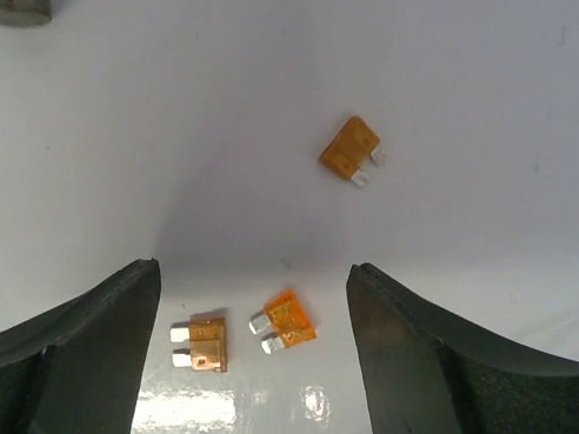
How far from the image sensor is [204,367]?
15.9 cm

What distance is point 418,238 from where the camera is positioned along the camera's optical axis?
0.551 feet

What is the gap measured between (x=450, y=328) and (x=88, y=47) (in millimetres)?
125

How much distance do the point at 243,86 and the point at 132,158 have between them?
0.042m

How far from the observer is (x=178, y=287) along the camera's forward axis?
6.09 inches

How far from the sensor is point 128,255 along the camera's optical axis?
0.490ft

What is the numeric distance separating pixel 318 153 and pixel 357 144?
0.013m

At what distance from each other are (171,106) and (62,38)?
0.037 metres

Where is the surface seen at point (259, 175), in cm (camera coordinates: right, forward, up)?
(-1.0, 15.3, 1.4)

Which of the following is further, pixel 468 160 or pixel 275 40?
pixel 468 160

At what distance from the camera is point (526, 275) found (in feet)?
0.589

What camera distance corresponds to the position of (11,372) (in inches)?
2.40

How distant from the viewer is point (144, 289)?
0.422 ft

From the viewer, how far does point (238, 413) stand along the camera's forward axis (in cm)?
16.8

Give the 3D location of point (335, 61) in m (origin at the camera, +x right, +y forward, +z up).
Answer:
(0.015, 0.150, 0.050)

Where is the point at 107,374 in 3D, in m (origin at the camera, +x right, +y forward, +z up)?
(-0.040, 0.099, -0.035)

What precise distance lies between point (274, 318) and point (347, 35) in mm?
98

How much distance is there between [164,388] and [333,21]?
0.137m

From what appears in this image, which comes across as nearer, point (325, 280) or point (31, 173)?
point (31, 173)

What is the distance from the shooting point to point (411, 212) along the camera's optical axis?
0.543 feet
